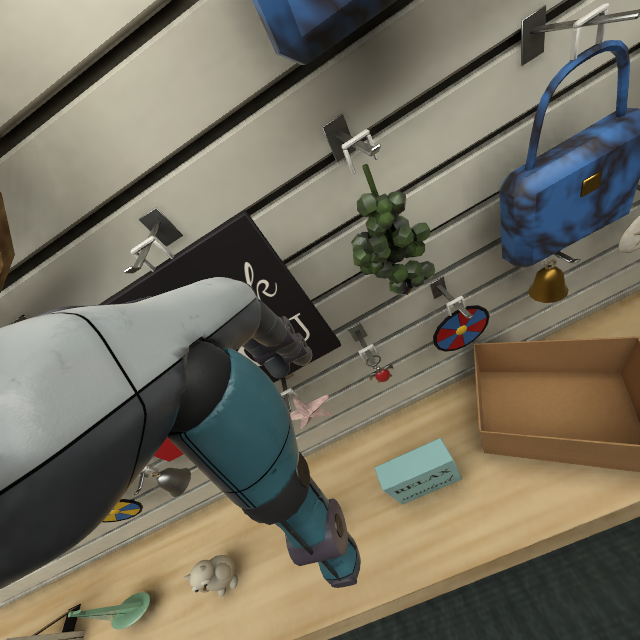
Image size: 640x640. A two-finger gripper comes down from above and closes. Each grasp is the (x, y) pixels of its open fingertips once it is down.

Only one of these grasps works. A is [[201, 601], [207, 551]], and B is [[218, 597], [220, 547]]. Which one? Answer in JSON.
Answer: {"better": "A", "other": "misses"}

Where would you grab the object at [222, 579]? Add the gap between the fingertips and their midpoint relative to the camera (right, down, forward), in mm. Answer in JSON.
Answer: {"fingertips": [[199, 599], [209, 554]], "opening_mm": 69, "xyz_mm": [-235, 522, 587]}

